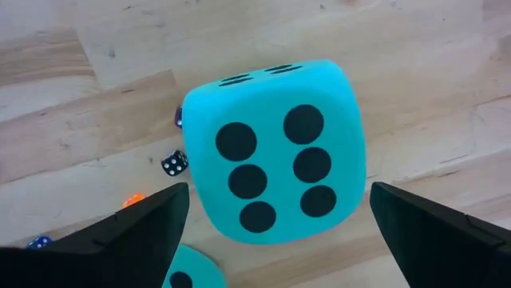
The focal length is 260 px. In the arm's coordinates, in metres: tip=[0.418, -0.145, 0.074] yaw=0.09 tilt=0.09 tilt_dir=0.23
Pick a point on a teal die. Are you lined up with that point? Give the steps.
Teal die: at (271, 148)
Going straight down, the gripper lands at: (280, 187)
Offset right in the image ≈ -0.004 m
Offset up in the image ≈ 0.017 m
Image right, in the arm's axes = (cos(yaw), sin(yaw)) = (cos(0.09), sin(0.09)) = (0.996, 0.090)
Image up, in the arm's axes = (-sin(yaw), cos(yaw)) = (-0.090, 0.996)
Move = offset right × image right + offset up × image up = -0.004 × (0.996, 0.090) + 0.017 × (-0.090, 0.996) = (-0.006, 0.017) m
Goal = tip + move = (0.418, -0.145) + (-0.006, 0.017) = (0.412, -0.128) m
Distance to move = √((-0.006)² + 0.017²) = 0.018 m
Lined up (within 0.02 m)? 0.018 < 0.02, so yes
